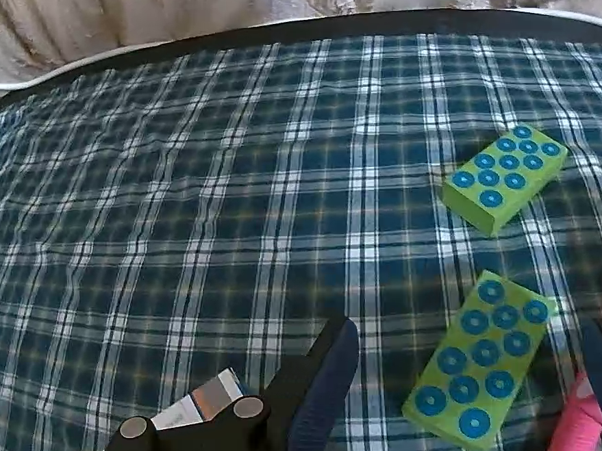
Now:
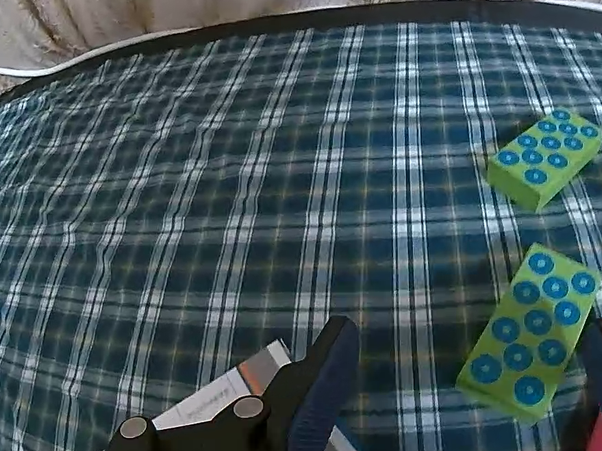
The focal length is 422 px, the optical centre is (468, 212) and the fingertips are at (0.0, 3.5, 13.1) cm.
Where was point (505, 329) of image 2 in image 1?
[450, 361]
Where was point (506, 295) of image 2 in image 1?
[454, 324]
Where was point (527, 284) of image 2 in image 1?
[476, 313]
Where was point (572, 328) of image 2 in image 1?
[521, 359]
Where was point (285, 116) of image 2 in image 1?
[247, 135]
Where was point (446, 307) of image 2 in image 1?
[397, 335]
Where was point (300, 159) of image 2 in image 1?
[258, 180]
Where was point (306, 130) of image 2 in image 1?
[266, 150]
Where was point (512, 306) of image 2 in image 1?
[460, 337]
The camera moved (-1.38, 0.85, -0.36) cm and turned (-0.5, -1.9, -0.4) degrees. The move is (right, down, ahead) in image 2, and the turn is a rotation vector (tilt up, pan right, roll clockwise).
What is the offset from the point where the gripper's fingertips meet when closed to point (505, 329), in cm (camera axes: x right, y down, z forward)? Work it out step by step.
In image 1: (450, 361)
Lens distortion: small
Corrected for the turn = (450, 361) rotated by (0.5, 1.9, 0.4) degrees = (463, 357)
Disparity in x = 463 - 505 = -42 px
Pixels from centre = 463 - 468 = -5 px
Depth = (focal length · move right - pixels from centre · move ahead) / disparity = (422 · (-1.38) - (-5) · (-0.36)) / (-42) = (-582.36 - 1.8) / (-42) = -584.16 / (-42) = 13.9 cm
Right of the camera ≈ 1.3 cm
Down from the camera ≈ 4.0 cm
From the fingertips = (right, down, depth) - fingertips = (1.3, 4.0, 13.9) - (0.0, 3.5, 13.1) = (1.3, 0.5, 0.8) cm
Between the fingers? maybe
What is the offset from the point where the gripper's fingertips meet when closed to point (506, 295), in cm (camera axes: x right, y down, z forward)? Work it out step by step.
In image 1: (454, 324)
Lens distortion: small
Corrected for the turn = (454, 324) rotated by (0.5, 1.9, 0.4) degrees = (467, 320)
Disparity in x = 467 - 506 = -39 px
Pixels from centre = 467 - 468 = -1 px
Depth = (focal length · move right - pixels from centre · move ahead) / disparity = (422 · (-1.38) - (-1) · (-0.36)) / (-39) = (-582.36 - 0.36) / (-39) = -582.72 / (-39) = 14.9 cm
Right of the camera = (x - centre x) · depth / focal length = (506 - 468) · 14.9 / 422 = 1.3 cm
Down from the camera = (y - centre y) · depth / focal length = (295 - 212) · 14.9 / 422 = 2.9 cm
From the fingertips = (right, down, depth) - fingertips = (1.3, 2.9, 14.9) - (0.0, 3.5, 13.1) = (1.3, -0.6, 1.8) cm
Between the fingers? no
